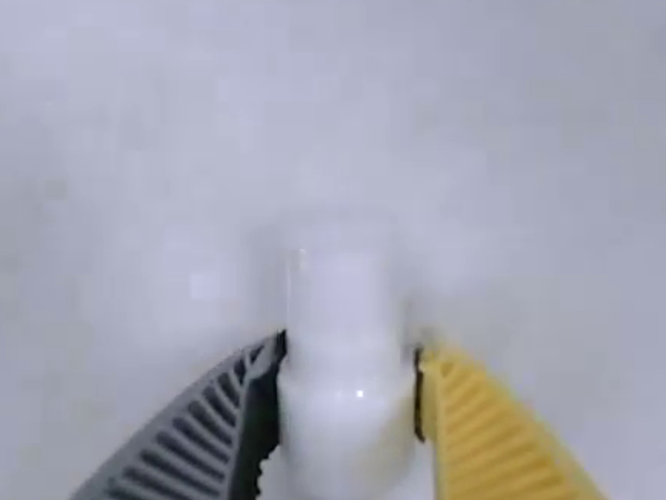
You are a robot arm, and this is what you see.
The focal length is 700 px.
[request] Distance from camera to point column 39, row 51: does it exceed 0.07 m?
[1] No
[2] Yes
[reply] [2]
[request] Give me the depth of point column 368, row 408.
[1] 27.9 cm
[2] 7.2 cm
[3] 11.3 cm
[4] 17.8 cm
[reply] [3]
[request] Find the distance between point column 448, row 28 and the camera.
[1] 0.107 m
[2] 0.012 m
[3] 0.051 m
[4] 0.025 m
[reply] [1]
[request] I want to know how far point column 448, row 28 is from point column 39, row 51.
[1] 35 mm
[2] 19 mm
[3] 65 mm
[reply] [3]
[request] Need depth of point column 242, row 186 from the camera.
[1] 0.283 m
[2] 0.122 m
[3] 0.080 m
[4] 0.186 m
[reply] [2]
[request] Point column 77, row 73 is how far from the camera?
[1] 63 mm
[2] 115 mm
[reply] [2]
